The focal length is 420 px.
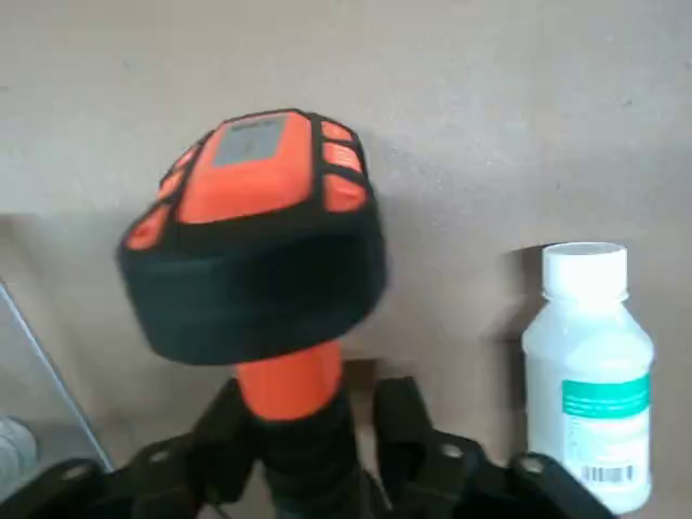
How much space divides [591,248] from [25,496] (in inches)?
7.37

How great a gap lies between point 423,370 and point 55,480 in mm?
144

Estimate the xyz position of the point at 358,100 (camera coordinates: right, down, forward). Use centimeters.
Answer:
(0.4, -6.7, 17.1)

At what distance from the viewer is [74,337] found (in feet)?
0.643

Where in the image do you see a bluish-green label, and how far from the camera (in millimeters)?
(607, 398), 150 millimeters

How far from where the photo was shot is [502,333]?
19.0 cm

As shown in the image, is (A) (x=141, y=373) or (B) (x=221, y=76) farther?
(A) (x=141, y=373)

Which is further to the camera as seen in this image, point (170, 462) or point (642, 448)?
point (642, 448)

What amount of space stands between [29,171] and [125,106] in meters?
0.053

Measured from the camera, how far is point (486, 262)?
0.603 ft

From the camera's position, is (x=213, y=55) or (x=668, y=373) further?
(x=668, y=373)

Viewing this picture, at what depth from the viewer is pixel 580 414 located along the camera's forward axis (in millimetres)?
154

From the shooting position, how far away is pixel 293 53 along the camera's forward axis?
0.168 meters

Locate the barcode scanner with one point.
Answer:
[255, 249]

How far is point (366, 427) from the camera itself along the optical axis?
0.202 metres

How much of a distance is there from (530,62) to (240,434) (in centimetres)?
17.2

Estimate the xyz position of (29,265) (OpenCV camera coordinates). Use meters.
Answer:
(-0.146, 0.001, 0.189)

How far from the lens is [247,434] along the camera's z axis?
116mm

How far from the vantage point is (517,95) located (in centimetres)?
16.9
